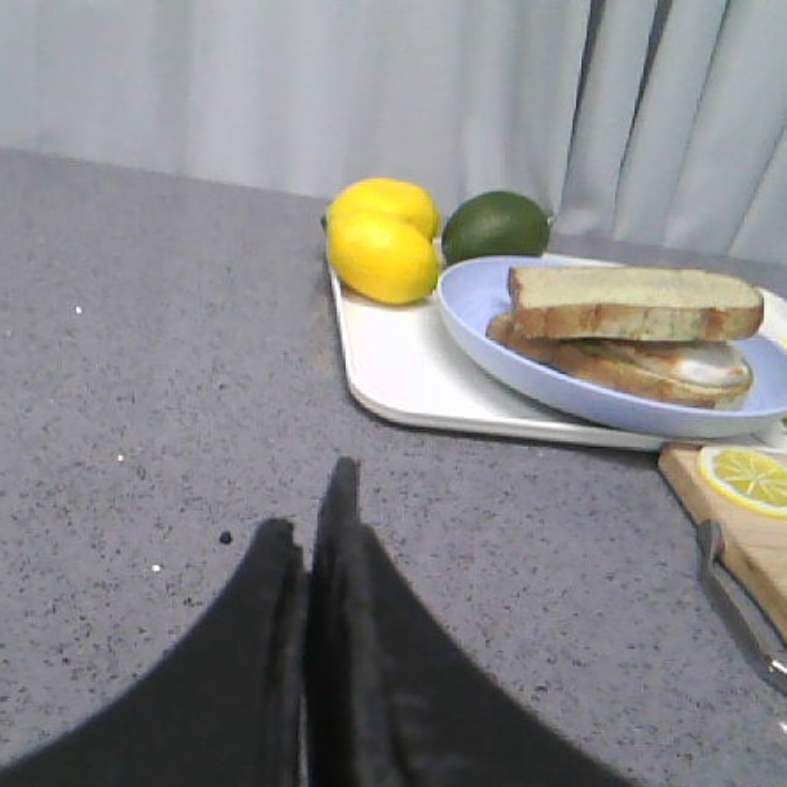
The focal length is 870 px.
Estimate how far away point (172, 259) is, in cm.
61.0
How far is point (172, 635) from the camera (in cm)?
31.7
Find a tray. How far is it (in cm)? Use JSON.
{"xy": [412, 376], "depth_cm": 51.6}
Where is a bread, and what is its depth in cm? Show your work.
Pixel: (619, 302)
Edge pixels: (512, 300), (762, 306)
Span in the image = √((762 - 512)² + (306 - 300)²) = 250 px
Actual span ≈ 13.6 cm
Depth = focal length × actual span / span in the image = 870 × 13.6 / 250 = 47.3 cm
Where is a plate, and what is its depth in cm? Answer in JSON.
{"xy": [474, 284], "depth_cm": 60.2}
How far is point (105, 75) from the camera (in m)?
0.716
